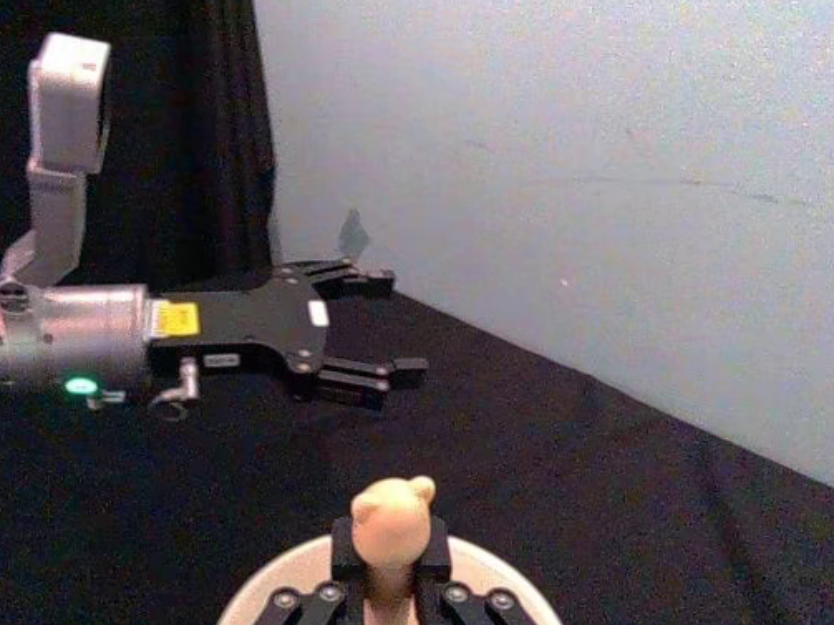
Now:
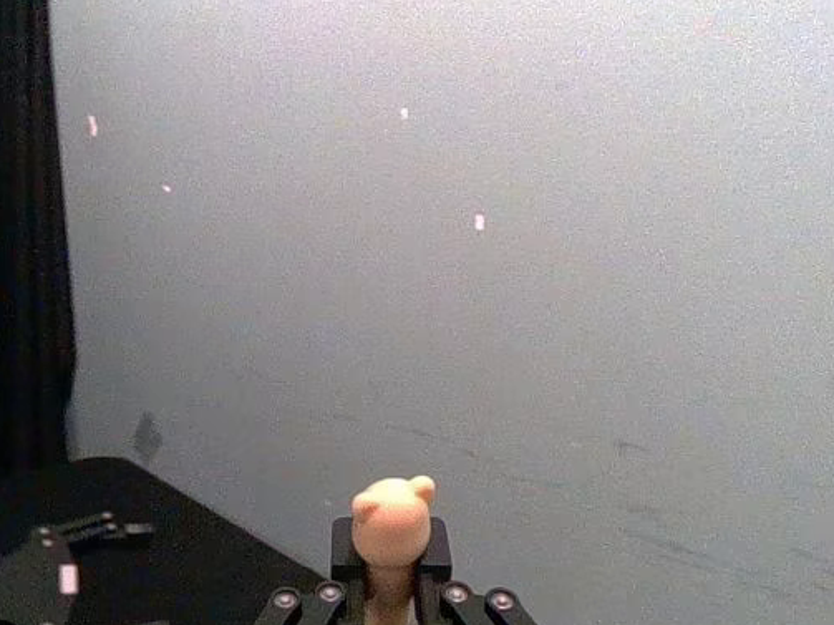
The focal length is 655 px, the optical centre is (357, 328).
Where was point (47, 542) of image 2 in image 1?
[291, 281]
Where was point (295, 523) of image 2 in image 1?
[523, 310]
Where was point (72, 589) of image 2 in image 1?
[323, 322]
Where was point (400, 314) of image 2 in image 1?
[678, 34]
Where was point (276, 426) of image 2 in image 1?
[502, 205]
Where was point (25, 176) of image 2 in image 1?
out of view
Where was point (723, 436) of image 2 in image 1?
out of view
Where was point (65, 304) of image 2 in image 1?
[263, 107]
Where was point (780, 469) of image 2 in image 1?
out of view
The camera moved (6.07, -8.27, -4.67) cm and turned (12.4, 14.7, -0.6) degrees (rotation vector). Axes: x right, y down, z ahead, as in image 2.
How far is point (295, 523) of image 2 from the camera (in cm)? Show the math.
Same point in image 1: (523, 310)
Lens distortion: small
Corrected for the turn = (523, 310) rotated by (-12.4, -14.7, 0.6) degrees = (352, 453)
Disparity in y = 453 - 523 = -70 px
Pixels from centre = 453 - 328 = 125 px
Depth = (focal length * move down - pixels from centre * move ahead) / disparity = (655 * (-8.27) - 125 * (-4.67)) / (-70) = (-5416.85 - (-583.75)) / (-70) = -4833.1 / (-70) = 69.0 cm
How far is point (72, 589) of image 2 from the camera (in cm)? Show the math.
Same point in image 1: (323, 322)
Lens distortion: small
Corrected for the turn = (323, 322) rotated by (-12.4, -14.7, 0.6) degrees = (144, 468)
Disparity in y = 468 - 589 = -121 px
Pixels from centre = 468 - 328 = 140 px
Depth = (focal length * move down - pixels from centre * move ahead) / disparity = (655 * (-8.27) - 140 * (-4.67)) / (-121) = (-5416.85 - (-653.8)) / (-121) = -4763.05 / (-121) = 39.4 cm
